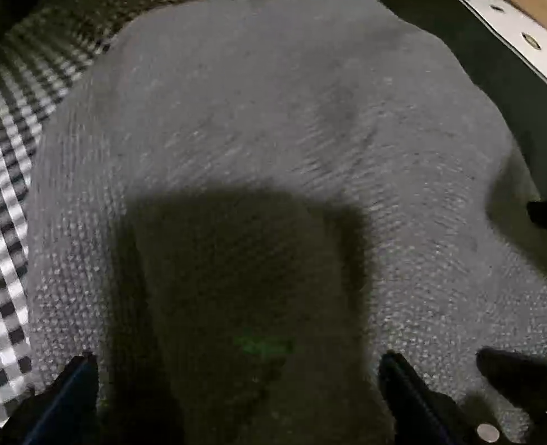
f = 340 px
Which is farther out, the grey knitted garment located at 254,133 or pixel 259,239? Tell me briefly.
It's the grey knitted garment located at 254,133.
